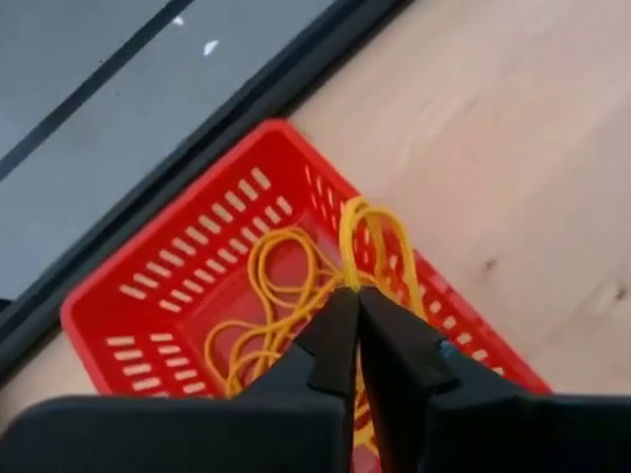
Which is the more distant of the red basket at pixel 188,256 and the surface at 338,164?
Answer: the surface at 338,164
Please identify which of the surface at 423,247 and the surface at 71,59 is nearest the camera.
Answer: the surface at 423,247
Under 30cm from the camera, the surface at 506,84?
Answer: yes
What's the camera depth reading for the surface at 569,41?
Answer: 20.2cm
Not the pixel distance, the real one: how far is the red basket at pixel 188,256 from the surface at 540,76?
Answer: 18.2cm
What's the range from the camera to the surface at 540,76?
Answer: 20.0cm
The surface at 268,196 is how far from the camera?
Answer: 18.4cm
